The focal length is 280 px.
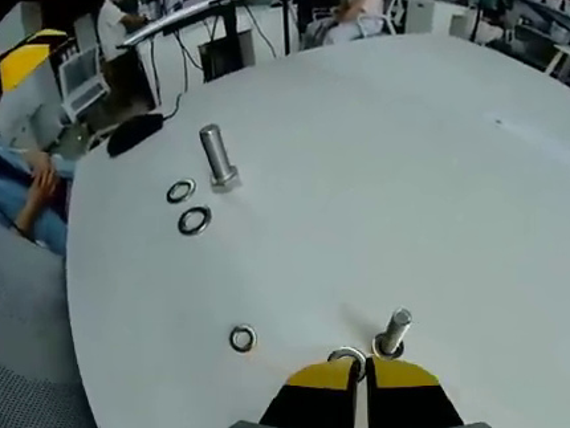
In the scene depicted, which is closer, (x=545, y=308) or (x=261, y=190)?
(x=545, y=308)

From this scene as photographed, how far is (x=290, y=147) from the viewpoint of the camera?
0.306 meters

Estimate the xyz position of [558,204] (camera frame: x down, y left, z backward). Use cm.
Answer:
(-1.7, -28.1, -18.8)

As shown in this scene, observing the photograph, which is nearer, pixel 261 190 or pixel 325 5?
pixel 261 190

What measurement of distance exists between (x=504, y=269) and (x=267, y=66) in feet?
1.825

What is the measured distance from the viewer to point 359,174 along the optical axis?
0.259 metres

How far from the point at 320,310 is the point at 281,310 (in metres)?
0.026

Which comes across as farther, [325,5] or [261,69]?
[325,5]

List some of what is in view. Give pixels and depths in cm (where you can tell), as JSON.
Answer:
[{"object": "washer", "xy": [347, 353]}, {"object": "stud", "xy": [393, 331], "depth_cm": 11.4}]

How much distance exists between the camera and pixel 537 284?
14.5cm

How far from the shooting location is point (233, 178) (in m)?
0.271

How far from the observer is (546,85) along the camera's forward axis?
0.425 meters

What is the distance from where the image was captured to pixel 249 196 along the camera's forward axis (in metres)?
0.263

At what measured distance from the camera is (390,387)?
7.0 centimetres

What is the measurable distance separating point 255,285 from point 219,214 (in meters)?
0.086

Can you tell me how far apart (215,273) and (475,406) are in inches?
8.06

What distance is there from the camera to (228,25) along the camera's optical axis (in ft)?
2.190

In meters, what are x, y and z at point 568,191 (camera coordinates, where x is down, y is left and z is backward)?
(-0.035, -0.318, -0.197)
